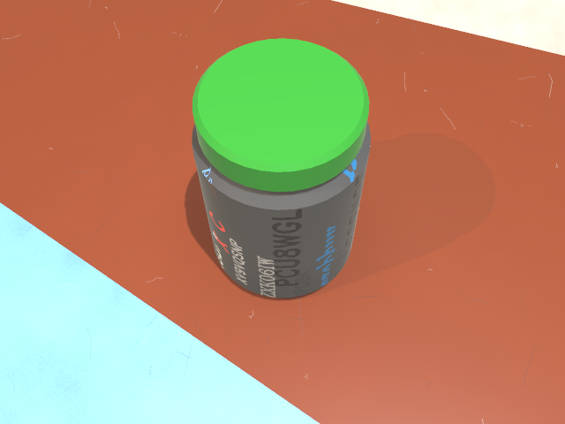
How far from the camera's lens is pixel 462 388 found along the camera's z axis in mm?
245

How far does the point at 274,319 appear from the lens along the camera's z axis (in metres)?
0.262

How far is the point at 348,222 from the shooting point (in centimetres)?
23.1

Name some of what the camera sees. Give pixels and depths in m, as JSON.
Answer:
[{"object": "jar", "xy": [282, 162], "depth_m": 0.185}]

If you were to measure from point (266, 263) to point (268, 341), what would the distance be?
4.2cm

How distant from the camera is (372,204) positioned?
0.293 meters

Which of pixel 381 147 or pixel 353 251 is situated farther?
pixel 381 147

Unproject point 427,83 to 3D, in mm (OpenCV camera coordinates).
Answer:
(82, -72, 335)

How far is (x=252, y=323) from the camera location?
0.855 ft

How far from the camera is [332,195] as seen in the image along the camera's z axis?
0.662 feet

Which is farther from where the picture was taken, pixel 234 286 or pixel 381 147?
pixel 381 147

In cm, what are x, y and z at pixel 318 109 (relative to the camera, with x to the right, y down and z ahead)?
(1.2, -3.4, 19.6)

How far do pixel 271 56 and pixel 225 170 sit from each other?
46 mm

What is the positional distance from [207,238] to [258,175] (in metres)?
0.102

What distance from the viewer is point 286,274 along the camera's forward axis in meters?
0.241

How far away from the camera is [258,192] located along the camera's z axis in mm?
199

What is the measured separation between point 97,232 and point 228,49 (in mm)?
136

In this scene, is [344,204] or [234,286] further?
[234,286]
